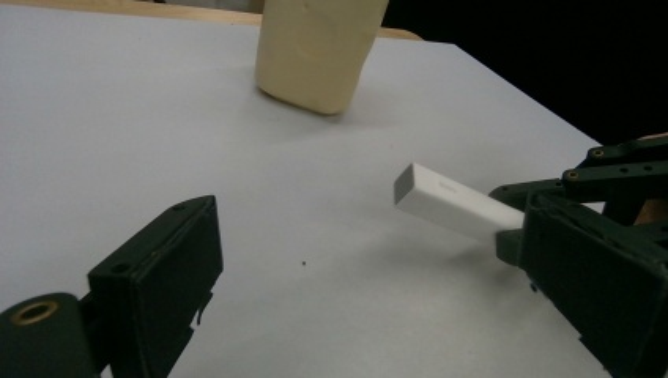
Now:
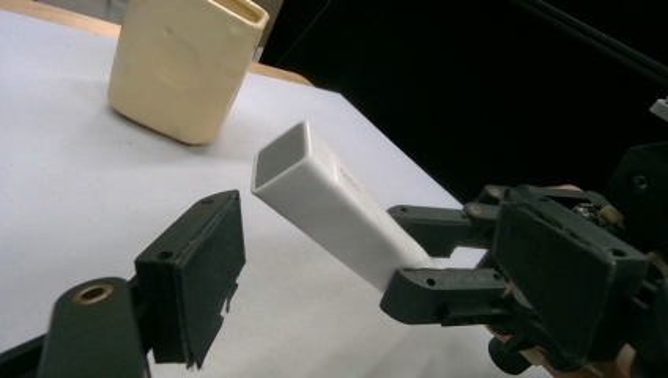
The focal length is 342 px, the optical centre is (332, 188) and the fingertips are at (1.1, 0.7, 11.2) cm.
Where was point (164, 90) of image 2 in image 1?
[304, 65]
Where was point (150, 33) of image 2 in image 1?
[289, 12]
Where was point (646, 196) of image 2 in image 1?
out of view
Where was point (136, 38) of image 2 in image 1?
[277, 19]
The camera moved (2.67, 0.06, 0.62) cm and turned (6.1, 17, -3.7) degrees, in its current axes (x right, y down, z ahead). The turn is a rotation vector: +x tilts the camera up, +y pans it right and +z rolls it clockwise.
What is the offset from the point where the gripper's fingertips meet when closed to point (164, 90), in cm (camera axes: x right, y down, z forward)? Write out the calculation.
Match in image 1: (304, 65)
Lens distortion: small
Without the rotation = (304, 65) rotated by (-6.1, -17, 3.7) degrees = (206, 93)
Parallax in x = 206 − 164 = 42 px
Pixels from centre = 206 − 332 = -126 px
Depth = (focal length × move right − pixels from centre × move ahead) ÷ parallax = (342 × 2.67 − (-126) × 0.62) ÷ 42 = (913.14 − (-78.12)) ÷ 42 = 991.26 ÷ 42 = 23.6 cm
Right of the camera = (x − centre x) × depth ÷ focal length = (164 − 332) × 23.6 ÷ 342 = -11.6 cm
Down from the camera = (y − centre y) × depth ÷ focal length = (90 − 188) × 23.6 ÷ 342 = -6.8 cm
Offset = (right, down, depth) − fingertips = (-11.6, -6.8, 23.6) − (1.1, 0.7, 11.2) = (-12.7, -7.5, 12.4) cm
Between the fingers? no
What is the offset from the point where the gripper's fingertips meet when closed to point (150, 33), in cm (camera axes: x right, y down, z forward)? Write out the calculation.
Match in image 1: (289, 12)
Lens distortion: small
Without the rotation = (289, 12) rotated by (-6.1, -17, 3.7) degrees = (195, 38)
Parallax in x = 195 − 150 = 45 px
Pixels from centre = 195 − 332 = -137 px
Depth = (focal length × move right − pixels from centre × move ahead) ÷ parallax = (342 × 2.67 − (-137) × 0.62) ÷ 45 = (913.14 − (-84.94)) ÷ 45 = 998.08 ÷ 45 = 22.2 cm
Right of the camera = (x − centre x) × depth ÷ focal length = (150 − 332) × 22.2 ÷ 342 = -11.8 cm
Down from the camera = (y − centre y) × depth ÷ focal length = (33 − 188) × 22.2 ÷ 342 = -10.1 cm
Offset = (right, down, depth) − fingertips = (-11.8, -10.1, 22.2) − (1.1, 0.7, 11.2) = (-12.9, -10.8, 11.0) cm
Between the fingers? no
